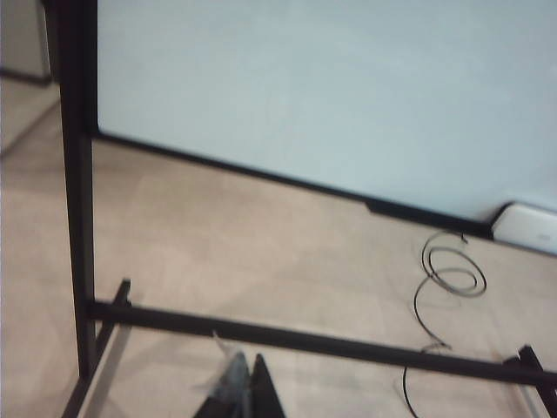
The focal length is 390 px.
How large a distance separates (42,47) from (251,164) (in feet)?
6.039

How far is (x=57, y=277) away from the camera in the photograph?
3.695 ft

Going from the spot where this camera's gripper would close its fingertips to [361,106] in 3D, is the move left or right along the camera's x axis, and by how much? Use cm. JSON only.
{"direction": "right", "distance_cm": 10.2}

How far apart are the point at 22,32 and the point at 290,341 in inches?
74.99

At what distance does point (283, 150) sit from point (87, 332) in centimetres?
53.5

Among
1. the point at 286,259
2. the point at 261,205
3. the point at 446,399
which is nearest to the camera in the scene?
the point at 446,399

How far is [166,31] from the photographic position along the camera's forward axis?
43.8 centimetres

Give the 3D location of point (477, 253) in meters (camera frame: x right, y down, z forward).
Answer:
(0.854, 0.195, 1.771)

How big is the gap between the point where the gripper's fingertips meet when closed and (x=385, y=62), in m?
0.433

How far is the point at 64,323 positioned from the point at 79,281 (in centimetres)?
46.3

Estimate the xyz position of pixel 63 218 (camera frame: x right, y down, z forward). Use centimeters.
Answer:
(-72.9, 2.6, 130.4)

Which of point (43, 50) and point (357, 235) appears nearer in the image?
point (357, 235)

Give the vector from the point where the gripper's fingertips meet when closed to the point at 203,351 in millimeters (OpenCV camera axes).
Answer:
(-212, 340, 966)

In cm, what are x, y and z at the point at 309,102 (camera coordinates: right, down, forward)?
(2.9, -13.2, 48.4)

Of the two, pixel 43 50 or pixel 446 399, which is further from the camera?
pixel 43 50

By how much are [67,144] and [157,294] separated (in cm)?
75.1

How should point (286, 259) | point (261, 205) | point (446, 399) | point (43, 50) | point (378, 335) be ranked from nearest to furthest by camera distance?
point (446, 399) < point (378, 335) < point (286, 259) < point (261, 205) < point (43, 50)

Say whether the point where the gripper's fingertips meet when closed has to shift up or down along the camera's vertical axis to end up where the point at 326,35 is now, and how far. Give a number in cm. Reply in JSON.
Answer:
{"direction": "up", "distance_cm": 23.1}

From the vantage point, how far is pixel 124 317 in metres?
0.752

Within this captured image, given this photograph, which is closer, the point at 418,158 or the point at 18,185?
the point at 418,158

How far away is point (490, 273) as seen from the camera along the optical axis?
1.683 m

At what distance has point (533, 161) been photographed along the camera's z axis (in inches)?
20.88

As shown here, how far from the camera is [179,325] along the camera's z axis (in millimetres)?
773

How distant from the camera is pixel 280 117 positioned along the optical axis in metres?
0.498

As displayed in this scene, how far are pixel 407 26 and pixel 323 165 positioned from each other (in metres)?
0.194

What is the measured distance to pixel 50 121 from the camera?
5.629 feet

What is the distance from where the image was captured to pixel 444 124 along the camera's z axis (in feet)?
1.640
